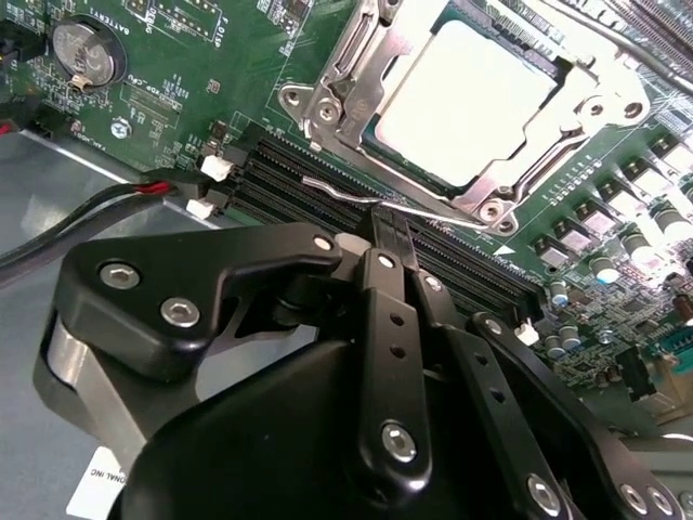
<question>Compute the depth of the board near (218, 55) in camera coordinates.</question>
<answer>Roughly 14.0cm from the viewpoint.</answer>
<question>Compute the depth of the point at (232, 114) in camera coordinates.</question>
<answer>Roughly 15.3cm from the viewpoint.</answer>
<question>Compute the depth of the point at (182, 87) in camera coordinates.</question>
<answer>Roughly 14.9cm from the viewpoint.</answer>
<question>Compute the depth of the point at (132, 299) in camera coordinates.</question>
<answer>Roughly 7.0cm from the viewpoint.</answer>
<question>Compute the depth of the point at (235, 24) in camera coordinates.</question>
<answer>Roughly 13.3cm from the viewpoint.</answer>
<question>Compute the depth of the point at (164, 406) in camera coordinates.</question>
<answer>Roughly 6.6cm from the viewpoint.</answer>
